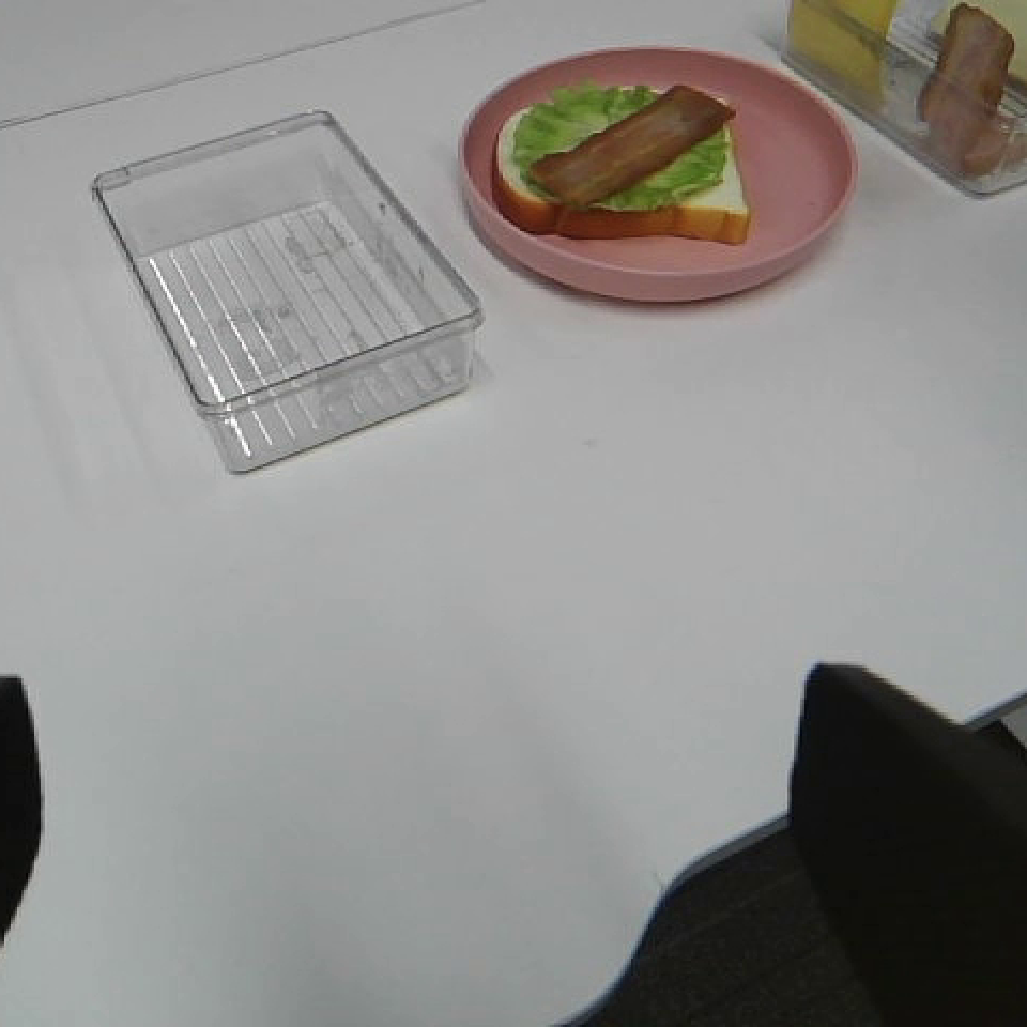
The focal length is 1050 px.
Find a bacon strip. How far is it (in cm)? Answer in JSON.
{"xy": [642, 144], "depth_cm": 56.3}
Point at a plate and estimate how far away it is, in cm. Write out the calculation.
Location: (794, 150)
Edge pixels: (463, 174), (856, 174)
Size in pixels = 856 - 463 = 393 px
Actual size: about 20.5 cm
Distance from the camera = focal length * actual size / size in pixels = 1050 * 20.5 / 393 = 54.8 cm
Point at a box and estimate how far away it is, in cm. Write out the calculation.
Location: (315, 319)
Edge pixels: (165, 337), (411, 220)
Size in pixels = sqrt((411 - 165)^2 + (337 - 220)^2) = 272 px
Actual size: about 13.8 cm
Distance from the camera = focal length * actual size / size in pixels = 1050 * 13.8 / 272 = 53.3 cm
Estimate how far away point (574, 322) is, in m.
0.53
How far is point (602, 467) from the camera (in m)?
0.47
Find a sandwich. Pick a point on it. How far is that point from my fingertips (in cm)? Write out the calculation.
Where the fingertips would meet: pixel (412, 744), depth: about 12.1 cm
Sandwich: pixel (595, 161), depth: about 55.8 cm
Ahead = object depth - fingertip depth = 55.8 - 12.1 = 43.7 cm
Right of the fingertips: about 9.6 cm
Down from the fingertips: about -19.3 cm
Total distance = sqrt(ahead^2 + right^2 + down^2) = sqrt(43.7^2 + 9.6^2 + (-19.3)^2) = 48.7 cm
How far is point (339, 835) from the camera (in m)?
0.36
